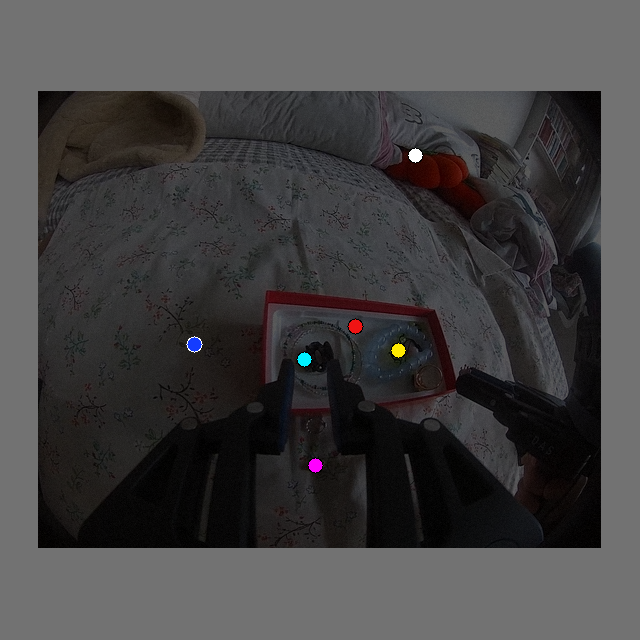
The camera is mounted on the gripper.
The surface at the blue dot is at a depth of 178 mm.
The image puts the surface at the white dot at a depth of 562 mm.
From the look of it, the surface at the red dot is 196 mm from the camera.
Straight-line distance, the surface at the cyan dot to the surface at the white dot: 821 mm.
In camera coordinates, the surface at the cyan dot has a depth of 165 mm.
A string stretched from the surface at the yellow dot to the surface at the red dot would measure 47 mm.
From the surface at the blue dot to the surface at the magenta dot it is 155 mm.
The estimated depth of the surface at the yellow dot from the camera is 189 mm.
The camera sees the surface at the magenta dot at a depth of 155 mm.
